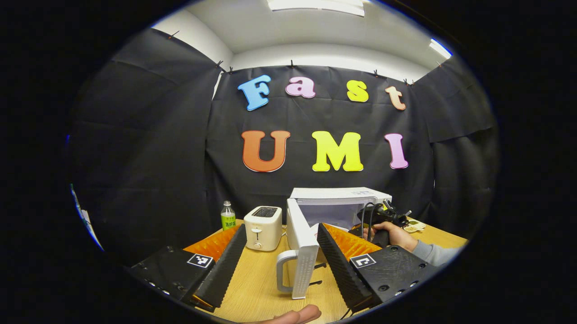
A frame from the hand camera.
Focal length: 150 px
Q1. Depth to the white microwave at x=338, y=200, please. Measure in centimeters. Answer in a sentence.
A1. Relative to the camera, the white microwave at x=338, y=200 sits at a depth of 48.6 cm.

Q2. Which one is closer to the lens, the green-labelled bottle at x=227, y=216 or pixel x=364, y=99, in this image? Answer in a sentence.
A2. The green-labelled bottle at x=227, y=216 and pixel x=364, y=99 differ in depth, and the closer of them is the green-labelled bottle at x=227, y=216.

Q3. how far apart the white toaster at x=263, y=227 and pixel x=356, y=113
Measure in centimeters. Answer in a sentence.
A3. The Euclidean distance from the white toaster at x=263, y=227 to pixel x=356, y=113 measures 98.7 cm.

Q4. camera to pixel x=214, y=115 distance pls
Measure in centimeters. Answer in a sentence.
A4. Seen from the camera, pixel x=214, y=115 lies at a depth of 90.4 cm.

Q5. What's the camera's distance to the white toaster at x=263, y=227 (centimeters)? Answer in a sentence.
A5. The z-distance from the camera to the white toaster at x=263, y=227 is 43.1 cm.

Q6. depth from camera for pixel x=232, y=171
Measure in centimeters. Answer in a sentence.
A6. The image puts pixel x=232, y=171 at a depth of 85.9 cm.

